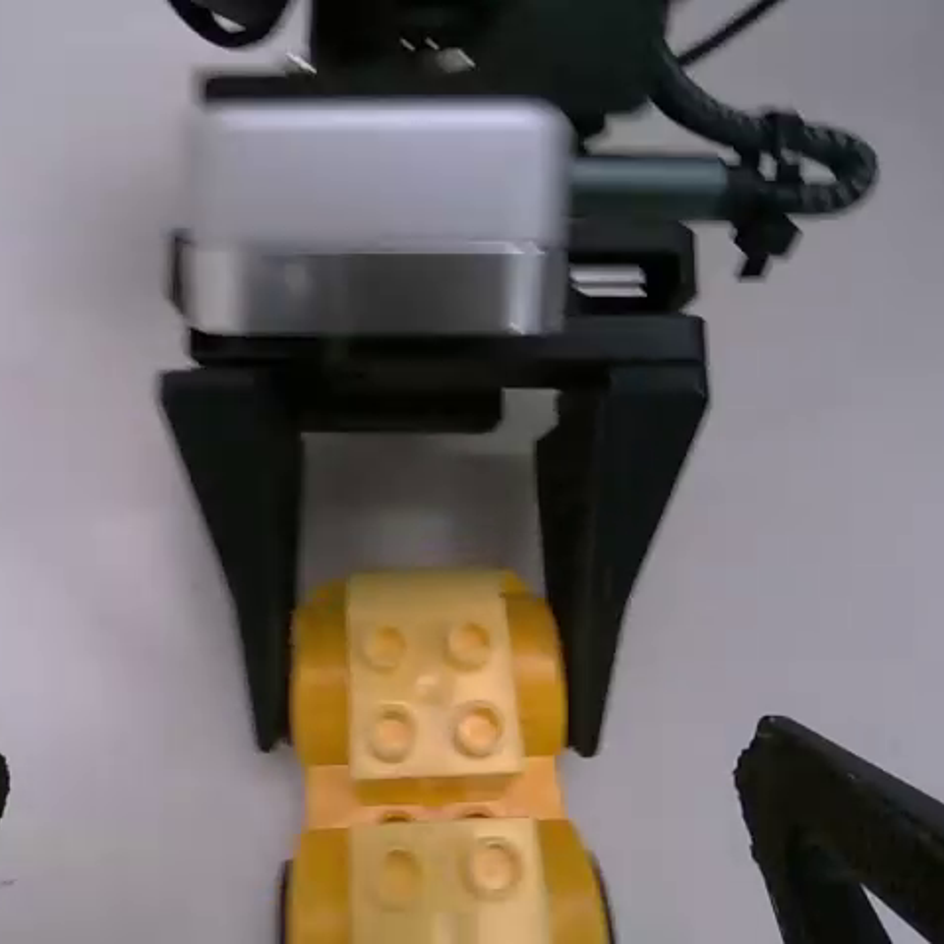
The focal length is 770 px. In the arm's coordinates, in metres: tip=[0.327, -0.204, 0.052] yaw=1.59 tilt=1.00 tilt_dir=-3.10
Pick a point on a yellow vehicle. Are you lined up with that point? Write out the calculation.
Yellow vehicle: at (429, 689)
Where the gripper would land if lowered straight down: (380, 815)
Gap right in the picture ≈ 0.009 m
Gap up in the picture ≈ 0.023 m
Picture right, in the arm's axes = (cos(yaw), sin(yaw)) = (cos(1.59), sin(1.59)) = (-0.019, 1.000)
Picture up, in the arm's axes = (-sin(yaw), cos(yaw)) = (-1.000, -0.019)
Move = gap right · picture right + gap up · picture up = 0.009 · (-0.019, 1.000) + 0.023 · (-1.000, -0.019) = (-0.023, 0.009) m
New position = tip + move = (0.327, -0.204) + (-0.023, 0.009) = (0.304, -0.195) m
Distance to move = √((-0.023)² + 0.009²) = 0.025 m
Lined up (within 0.02 m)? 0.025 ≥ 0.02, so no
